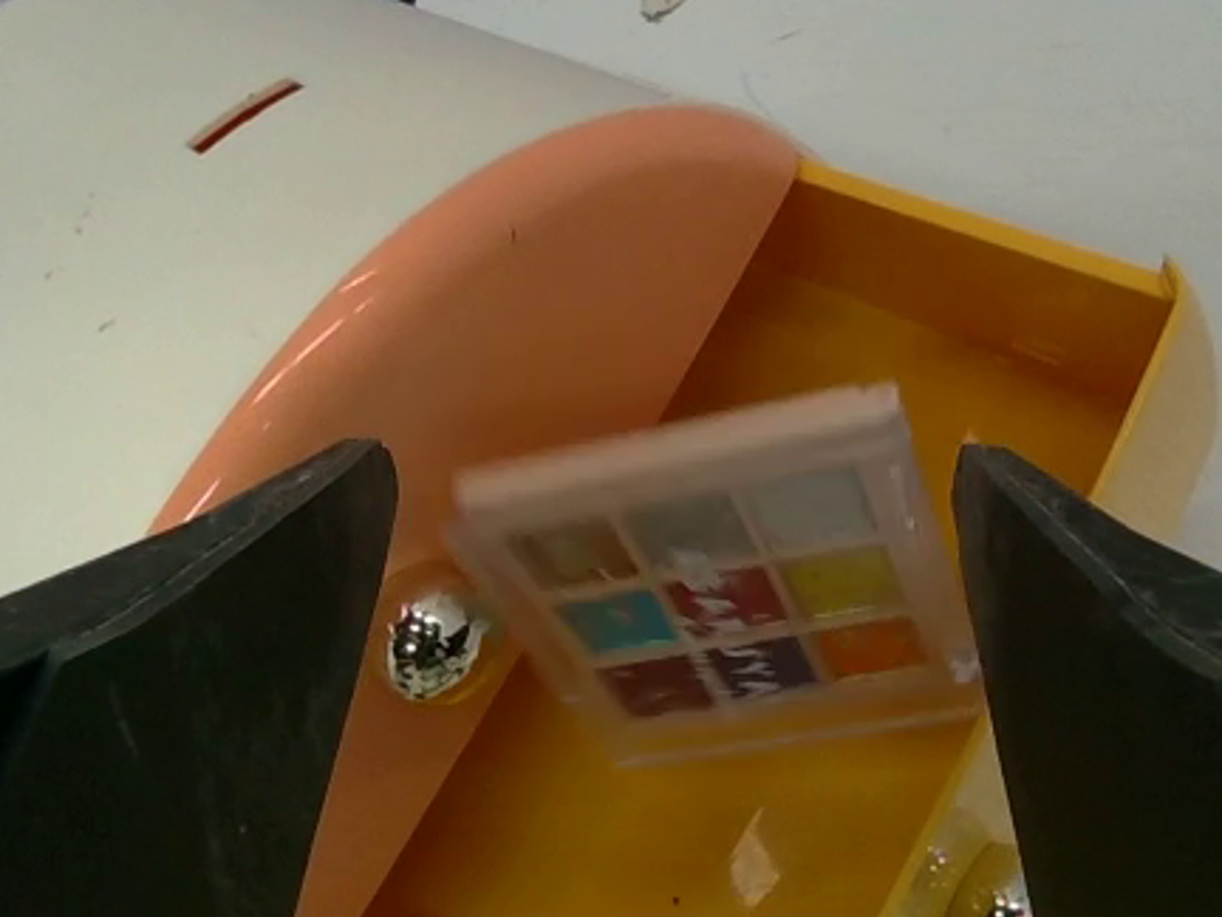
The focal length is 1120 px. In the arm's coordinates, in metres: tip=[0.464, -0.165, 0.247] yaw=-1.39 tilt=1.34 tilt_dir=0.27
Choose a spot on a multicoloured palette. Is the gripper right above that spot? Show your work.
Multicoloured palette: pixel (731, 601)
Where the gripper would land: (782, 547)
Error right in the image ≈ -0.013 m
Error up in the image ≈ -0.006 m
Image right, in the arm's axes = (cos(yaw), sin(yaw)) = (cos(-1.39), sin(-1.39)) = (0.180, -0.984)
Image up, in the arm's axes = (-sin(yaw), cos(yaw)) = (0.984, 0.180)
Move = error right × image right + error up × image up = -0.013 × (0.180, -0.984) + (-0.006) × (0.984, 0.180) = (-0.008, 0.012) m
Goal = tip + move = (0.464, -0.165) + (-0.008, 0.012) = (0.456, -0.153) m
Length of the move = √((-0.008)² + 0.012²) = 0.014 m
Lined up (within 0.02 m)? 0.014 < 0.02, so yes
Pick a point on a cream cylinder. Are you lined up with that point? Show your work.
Cream cylinder: pixel (165, 247)
Where the gripper would land: (782, 547)
Error right in the image ≈ -0.081 m
Error up in the image ≈ 0.041 m
Image right, in the arm's axes = (cos(yaw), sin(yaw)) = (cos(-1.39), sin(-1.39)) = (0.180, -0.984)
Image up, in the arm's axes = (-sin(yaw), cos(yaw)) = (0.984, 0.180)
Move = error right × image right + error up × image up = -0.081 × (0.180, -0.984) + 0.041 × (0.984, 0.180) = (0.026, 0.087) m
Goal = tip + move = (0.464, -0.165) + (0.026, 0.087) = (0.490, -0.078) m
Length of the move = √(0.026² + 0.087²) = 0.091 m
Lined up (within 0.02 m)? 0.091 ≥ 0.02, so no
